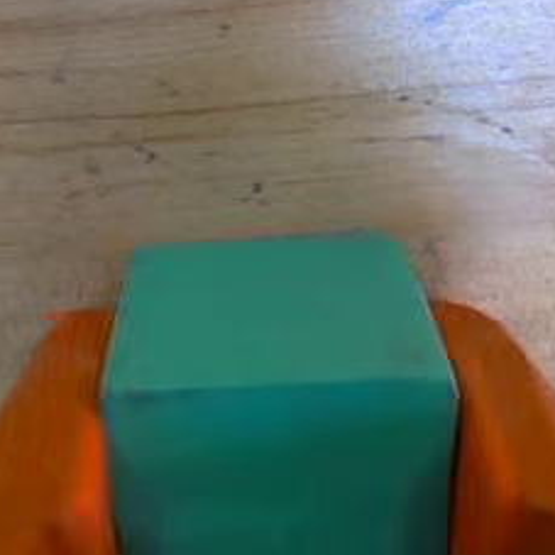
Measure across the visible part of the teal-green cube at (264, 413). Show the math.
Actual span ≈ 3.9 cm
Edges: (106, 419), (455, 407)
Span in the image = √((455 - 106)² + (419 - 407)²) = 349 px
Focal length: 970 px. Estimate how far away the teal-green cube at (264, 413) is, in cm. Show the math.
Distance from the camera = focal length · actual span / span in the image = 970 · 3.9 / 349 = 10.8 cm
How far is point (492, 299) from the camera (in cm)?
14.6
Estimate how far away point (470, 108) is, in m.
0.133
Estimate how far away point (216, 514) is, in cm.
11.4
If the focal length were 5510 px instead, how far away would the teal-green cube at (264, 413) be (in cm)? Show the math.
Distance from the camera = focal length · actual span / span in the image = 5510 · 3.9 / 349 = 61.6 cm
